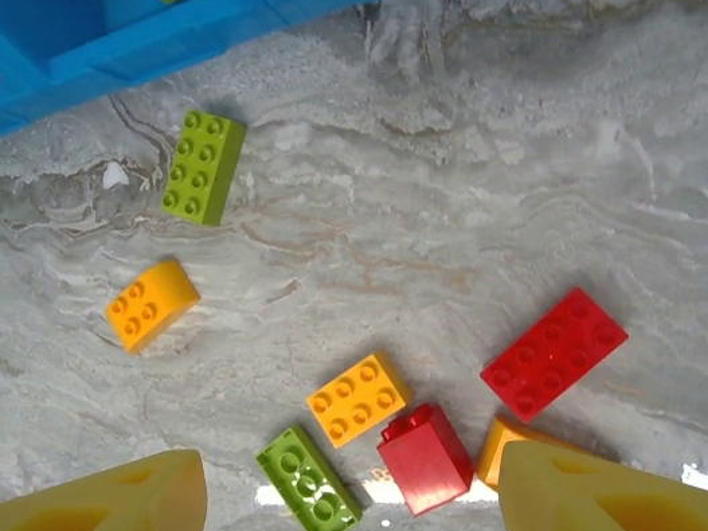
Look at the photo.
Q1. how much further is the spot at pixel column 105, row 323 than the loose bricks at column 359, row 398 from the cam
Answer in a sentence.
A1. The spot at pixel column 105, row 323 is more remote from the camera than the loose bricks at column 359, row 398 by 0.078 m.

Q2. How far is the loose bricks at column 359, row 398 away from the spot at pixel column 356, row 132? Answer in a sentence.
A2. Between the loose bricks at column 359, row 398 and the spot at pixel column 356, row 132, the distance is 0.147 m.

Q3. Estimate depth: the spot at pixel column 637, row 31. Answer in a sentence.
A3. The spot at pixel column 637, row 31 appears at a camera distance of 0.254 m.

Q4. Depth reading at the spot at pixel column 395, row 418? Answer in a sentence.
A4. The depth of the spot at pixel column 395, row 418 is 0.272 m.

